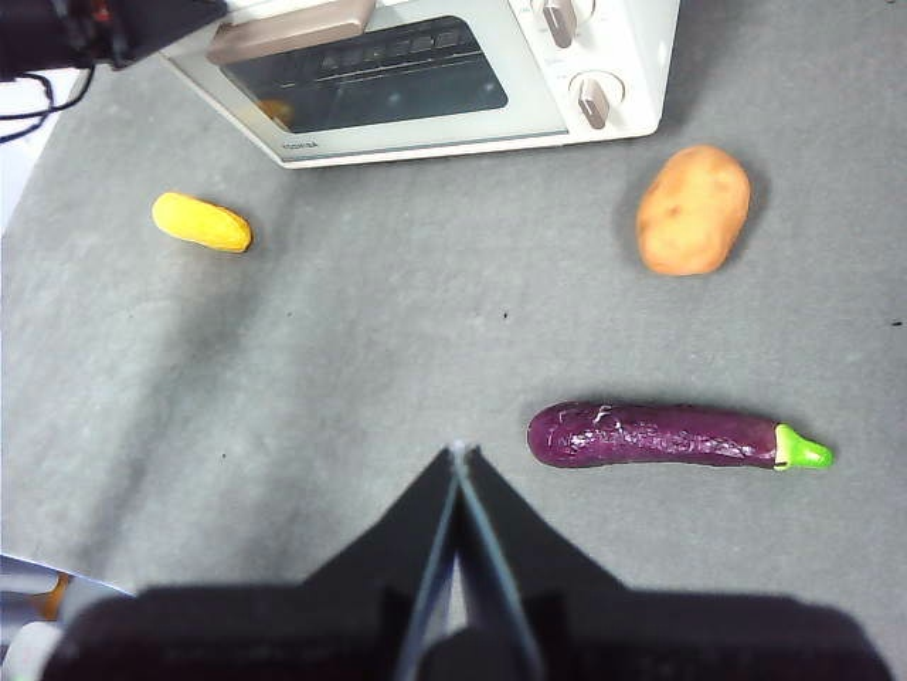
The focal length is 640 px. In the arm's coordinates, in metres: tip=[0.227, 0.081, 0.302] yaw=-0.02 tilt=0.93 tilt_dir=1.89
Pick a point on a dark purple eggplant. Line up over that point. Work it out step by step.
Dark purple eggplant: at (571, 433)
Spot straight below the gripper: (663, 605)
Offset right in the image ~ -0.035 m
Offset up in the image ~ 0.094 m
Image right, in the arm's axes = (cos(yaw), sin(yaw)) = (cos(-0.02), sin(-0.02)) = (1.000, -0.020)
Image up, in the arm's axes = (-sin(yaw), cos(yaw)) = (0.020, 1.000)
Move = offset right * image right + offset up * image up = -0.035 * (1.000, -0.020) + 0.094 * (0.020, 1.000) = (-0.033, 0.095) m
Goal = tip + move = (0.227, 0.081) + (-0.033, 0.095) = (0.194, 0.176) m
Length of the move = sqrt((-0.033)**2 + 0.095**2) = 0.101 m
Already lined up (within 0.02 m)? 0.101 >= 0.02, so no
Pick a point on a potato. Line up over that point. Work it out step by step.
Potato: at (695, 206)
Spot straight below the gripper: (663, 605)
Offset right in the image ~ 0.059 m
Offset up in the image ~ 0.222 m
Image right, in the arm's axes = (cos(yaw), sin(yaw)) = (cos(-0.02), sin(-0.02)) = (1.000, -0.020)
Image up, in the arm's axes = (-sin(yaw), cos(yaw)) = (0.020, 1.000)
Move = offset right * image right + offset up * image up = 0.059 * (1.000, -0.020) + 0.222 * (0.020, 1.000) = (0.063, 0.221) m
Goal = tip + move = (0.227, 0.081) + (0.063, 0.221) = (0.290, 0.302) m
Length of the move = sqrt(0.063**2 + 0.221**2) = 0.230 m
Already lined up (within 0.02 m)? 0.230 >= 0.02, so no
